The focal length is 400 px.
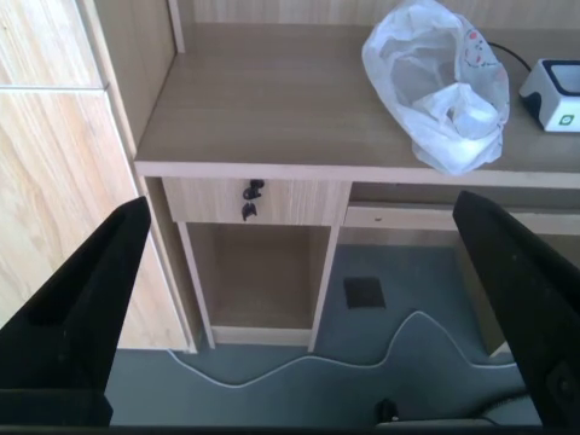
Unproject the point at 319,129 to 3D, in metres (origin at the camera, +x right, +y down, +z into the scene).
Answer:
(0.042, -0.129, 0.595)

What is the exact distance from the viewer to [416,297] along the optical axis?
1139mm

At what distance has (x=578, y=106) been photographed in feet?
1.959

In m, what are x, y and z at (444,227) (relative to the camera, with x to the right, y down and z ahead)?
(0.249, 0.018, 0.663)

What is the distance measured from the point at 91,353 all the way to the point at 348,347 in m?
1.024

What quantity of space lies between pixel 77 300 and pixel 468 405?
3.610 feet

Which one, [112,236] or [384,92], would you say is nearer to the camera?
[112,236]

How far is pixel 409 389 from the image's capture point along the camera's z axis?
3.240ft

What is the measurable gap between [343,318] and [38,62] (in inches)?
35.92

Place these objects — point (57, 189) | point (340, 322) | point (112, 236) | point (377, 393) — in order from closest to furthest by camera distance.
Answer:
1. point (112, 236)
2. point (57, 189)
3. point (377, 393)
4. point (340, 322)

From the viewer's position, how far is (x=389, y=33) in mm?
692

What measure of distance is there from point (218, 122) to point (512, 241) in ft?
1.763

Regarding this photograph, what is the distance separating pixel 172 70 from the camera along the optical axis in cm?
67.9

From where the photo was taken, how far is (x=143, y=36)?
553mm

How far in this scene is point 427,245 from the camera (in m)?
1.252

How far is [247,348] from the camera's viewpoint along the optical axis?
1024mm

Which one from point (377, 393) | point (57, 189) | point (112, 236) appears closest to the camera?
point (112, 236)

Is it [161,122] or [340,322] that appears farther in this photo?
[340,322]

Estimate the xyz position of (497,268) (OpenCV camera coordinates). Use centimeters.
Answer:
(5.6, 1.4, 11.0)

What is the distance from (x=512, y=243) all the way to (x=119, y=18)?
0.505 m

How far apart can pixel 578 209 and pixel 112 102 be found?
710 millimetres

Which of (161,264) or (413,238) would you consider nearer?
(161,264)

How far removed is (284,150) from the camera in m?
0.561
